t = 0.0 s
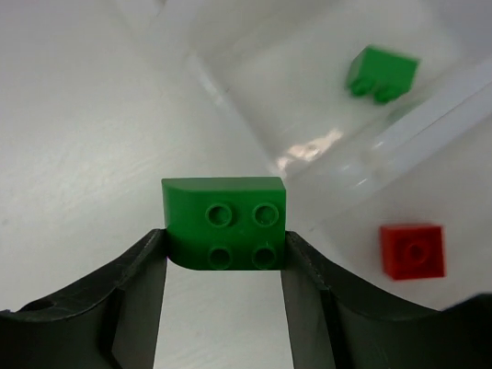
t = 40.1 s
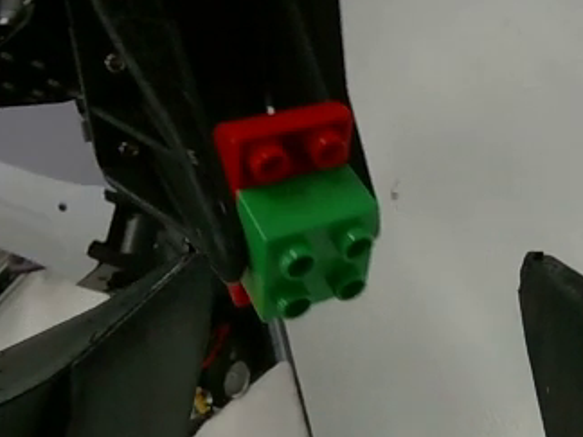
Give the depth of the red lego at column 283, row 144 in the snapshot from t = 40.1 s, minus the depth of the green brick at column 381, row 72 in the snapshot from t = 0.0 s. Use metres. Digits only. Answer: -0.034
